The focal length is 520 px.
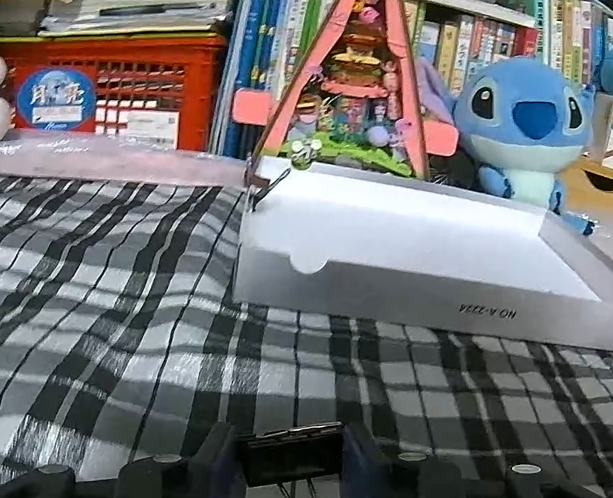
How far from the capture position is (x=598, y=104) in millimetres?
601

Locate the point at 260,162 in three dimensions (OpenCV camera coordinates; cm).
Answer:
(-4.2, -8.0, 47.5)

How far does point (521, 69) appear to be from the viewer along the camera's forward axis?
1.565 feet

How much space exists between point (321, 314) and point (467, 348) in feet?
0.276

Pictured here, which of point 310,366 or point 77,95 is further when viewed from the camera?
point 77,95

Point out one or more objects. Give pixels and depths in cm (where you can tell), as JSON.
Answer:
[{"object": "black binder clip", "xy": [293, 460], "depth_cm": 13.9}, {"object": "shallow white box", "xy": [437, 260]}]

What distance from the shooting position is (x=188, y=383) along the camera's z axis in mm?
214

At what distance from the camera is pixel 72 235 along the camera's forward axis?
32.6 centimetres

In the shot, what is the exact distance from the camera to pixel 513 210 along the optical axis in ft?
1.628

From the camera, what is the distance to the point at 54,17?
19.44 inches

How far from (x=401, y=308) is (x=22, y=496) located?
0.778 ft

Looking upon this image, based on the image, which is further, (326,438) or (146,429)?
(146,429)

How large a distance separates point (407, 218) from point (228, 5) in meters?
0.299

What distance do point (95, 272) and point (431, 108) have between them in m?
0.382

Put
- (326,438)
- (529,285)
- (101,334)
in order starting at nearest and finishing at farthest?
(326,438)
(101,334)
(529,285)

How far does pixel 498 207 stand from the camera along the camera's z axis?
1.624 feet

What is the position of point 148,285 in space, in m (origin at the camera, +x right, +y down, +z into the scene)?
(-0.089, 0.019, 0.285)

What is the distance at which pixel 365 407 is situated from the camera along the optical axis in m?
0.218
